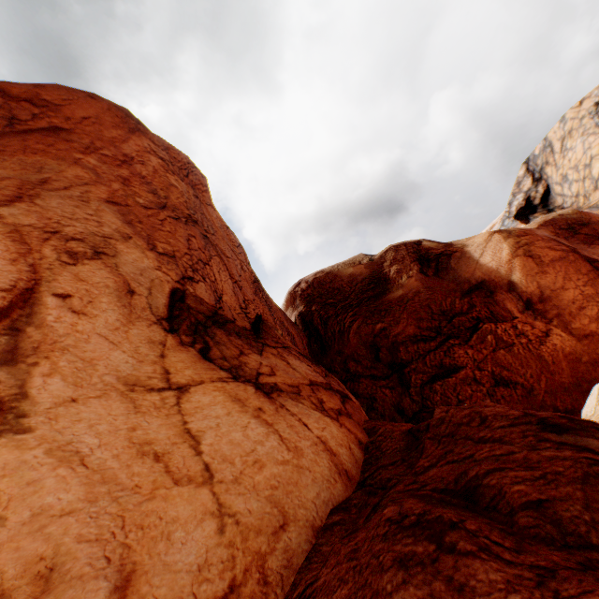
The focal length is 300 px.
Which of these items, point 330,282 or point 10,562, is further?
point 330,282

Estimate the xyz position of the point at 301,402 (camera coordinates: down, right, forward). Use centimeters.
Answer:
(207, 5, 600)

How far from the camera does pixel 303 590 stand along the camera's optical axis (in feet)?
10.4

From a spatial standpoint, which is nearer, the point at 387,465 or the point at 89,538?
the point at 89,538

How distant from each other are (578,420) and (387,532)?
2.38 metres

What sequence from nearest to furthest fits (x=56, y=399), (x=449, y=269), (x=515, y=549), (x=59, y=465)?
(x=515, y=549), (x=59, y=465), (x=56, y=399), (x=449, y=269)

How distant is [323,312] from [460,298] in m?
7.41

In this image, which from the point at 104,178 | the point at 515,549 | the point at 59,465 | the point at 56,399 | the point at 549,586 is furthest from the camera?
the point at 104,178

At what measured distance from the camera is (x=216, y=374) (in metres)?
5.62

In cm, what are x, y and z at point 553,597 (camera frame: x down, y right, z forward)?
(171, 146, 172)

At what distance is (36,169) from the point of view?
6859 mm

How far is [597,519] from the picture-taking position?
2.18m

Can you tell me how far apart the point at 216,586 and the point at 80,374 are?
314 centimetres

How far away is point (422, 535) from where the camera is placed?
7.72ft

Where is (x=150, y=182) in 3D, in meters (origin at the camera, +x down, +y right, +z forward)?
(-3.57, -4.54, 9.10)

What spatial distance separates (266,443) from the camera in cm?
466

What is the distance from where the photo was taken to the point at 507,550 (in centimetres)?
210

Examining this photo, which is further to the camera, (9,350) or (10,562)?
(9,350)

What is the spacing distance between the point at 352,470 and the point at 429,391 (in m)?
10.9

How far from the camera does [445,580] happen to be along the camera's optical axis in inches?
79.8

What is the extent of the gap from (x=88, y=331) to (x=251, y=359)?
318 cm

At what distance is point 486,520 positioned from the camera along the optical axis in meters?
2.42

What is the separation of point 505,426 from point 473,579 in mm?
1987
